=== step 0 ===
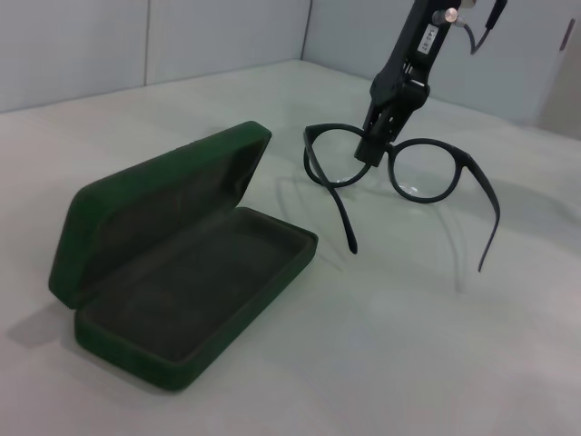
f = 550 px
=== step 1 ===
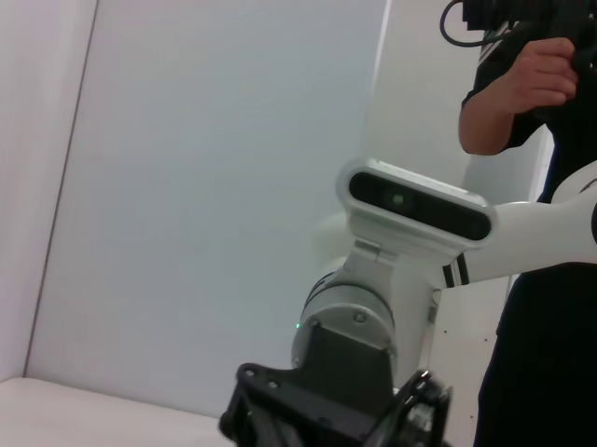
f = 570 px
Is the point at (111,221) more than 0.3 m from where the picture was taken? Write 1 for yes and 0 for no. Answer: 1
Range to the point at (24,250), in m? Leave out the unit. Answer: 0.711
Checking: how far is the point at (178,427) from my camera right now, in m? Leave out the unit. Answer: 0.689
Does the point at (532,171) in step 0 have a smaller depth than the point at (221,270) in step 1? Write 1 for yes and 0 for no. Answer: 1
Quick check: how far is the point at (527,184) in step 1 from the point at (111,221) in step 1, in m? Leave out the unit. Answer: 1.480
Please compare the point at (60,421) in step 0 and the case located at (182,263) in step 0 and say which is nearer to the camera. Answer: point at (60,421) in step 0
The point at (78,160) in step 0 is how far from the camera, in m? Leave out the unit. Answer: 0.445
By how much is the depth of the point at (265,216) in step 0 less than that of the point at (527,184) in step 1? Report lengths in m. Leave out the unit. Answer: 1.467
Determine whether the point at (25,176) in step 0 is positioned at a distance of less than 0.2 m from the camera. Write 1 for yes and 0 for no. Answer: 0
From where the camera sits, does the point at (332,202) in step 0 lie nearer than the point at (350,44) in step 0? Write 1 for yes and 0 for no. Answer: 1
